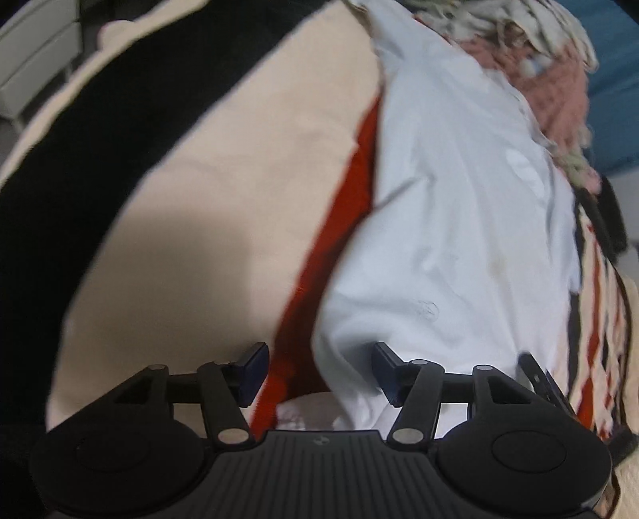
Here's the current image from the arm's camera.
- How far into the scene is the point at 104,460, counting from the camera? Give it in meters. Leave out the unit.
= 0.041
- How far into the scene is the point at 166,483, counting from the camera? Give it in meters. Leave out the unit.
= 0.041
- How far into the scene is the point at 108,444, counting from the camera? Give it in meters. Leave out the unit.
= 0.046
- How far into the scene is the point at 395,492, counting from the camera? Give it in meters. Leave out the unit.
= 0.045
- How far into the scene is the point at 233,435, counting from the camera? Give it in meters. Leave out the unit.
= 0.060
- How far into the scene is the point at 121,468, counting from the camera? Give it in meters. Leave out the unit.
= 0.041
